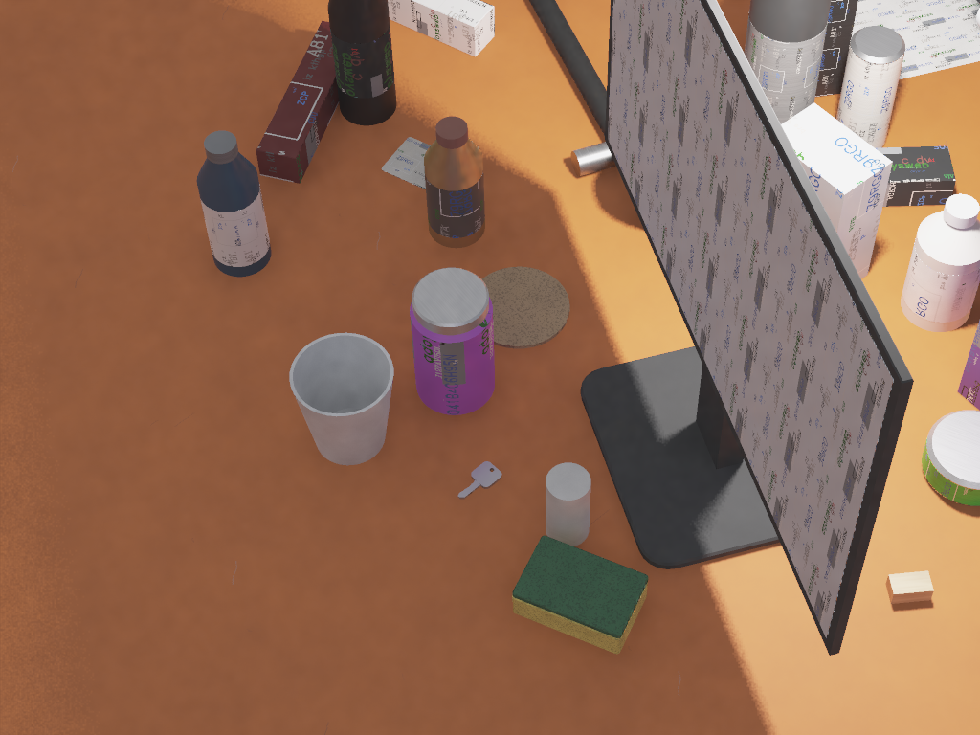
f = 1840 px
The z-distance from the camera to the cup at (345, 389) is 1.7 m.
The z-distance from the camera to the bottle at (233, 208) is 1.7 m.
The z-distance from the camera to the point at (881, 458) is 1.2 m.
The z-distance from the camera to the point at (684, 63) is 1.4 m.
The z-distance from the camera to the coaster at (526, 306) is 1.8 m.
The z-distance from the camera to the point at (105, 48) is 2.0 m.
